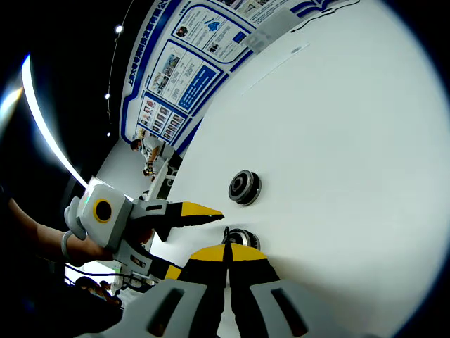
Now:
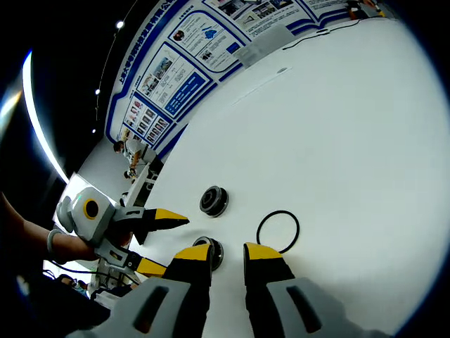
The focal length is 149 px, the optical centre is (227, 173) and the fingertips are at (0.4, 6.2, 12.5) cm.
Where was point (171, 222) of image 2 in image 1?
[202, 218]
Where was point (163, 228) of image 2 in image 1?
[191, 224]
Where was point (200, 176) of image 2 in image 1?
[226, 163]
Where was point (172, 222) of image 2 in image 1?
[203, 218]
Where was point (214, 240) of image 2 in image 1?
[249, 232]
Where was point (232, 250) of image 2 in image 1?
[268, 242]
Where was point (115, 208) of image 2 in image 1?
[132, 203]
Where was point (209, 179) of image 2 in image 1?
[237, 165]
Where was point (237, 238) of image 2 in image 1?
[272, 228]
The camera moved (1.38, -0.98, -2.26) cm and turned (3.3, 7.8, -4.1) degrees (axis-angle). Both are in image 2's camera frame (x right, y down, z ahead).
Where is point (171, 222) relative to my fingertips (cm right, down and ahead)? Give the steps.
Match in image 1: (202, 218)
Lens distortion: small
Without the rotation = (202, 218) rotated by (-3.3, -7.8, 4.1) degrees = (176, 227)
Disparity in x = 176 - 171 = 5 px, too small to triangulate
Depth by eye ~ 18.5 cm
Right of the camera ~ -7.6 cm
Down from the camera ~ 6.5 cm
Offset = (right, down, depth) - fingertips = (-7.6, 6.5, 18.5) - (0.4, 6.2, 12.5) = (-8.0, 0.3, 6.0) cm
Is that point where the fingertips would close? no
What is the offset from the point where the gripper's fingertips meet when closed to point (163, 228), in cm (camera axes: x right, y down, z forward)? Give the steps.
Match in image 1: (191, 224)
Lens distortion: too large to triangulate
Depth by eye ~ 19.1 cm
Right of the camera ~ -9.3 cm
Down from the camera ~ 7.9 cm
Offset = (right, down, depth) - fingertips = (-9.3, 7.9, 19.1) - (0.4, 6.2, 12.5) = (-9.7, 1.7, 6.6) cm
Is that point where the fingertips would close? no
